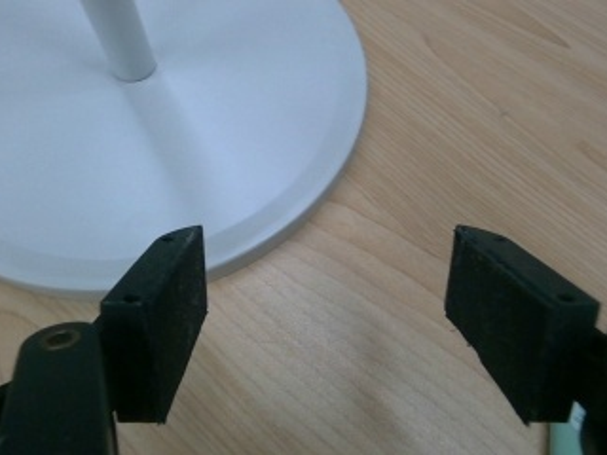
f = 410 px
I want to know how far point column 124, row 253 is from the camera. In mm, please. 149 millimeters.
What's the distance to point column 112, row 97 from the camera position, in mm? 176 millimeters.
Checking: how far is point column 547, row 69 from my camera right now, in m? 0.210 meters.
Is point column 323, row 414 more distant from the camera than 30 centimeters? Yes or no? No.
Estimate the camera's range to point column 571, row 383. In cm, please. 7.1 centimeters.
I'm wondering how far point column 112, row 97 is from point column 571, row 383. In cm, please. 18.6 centimeters.
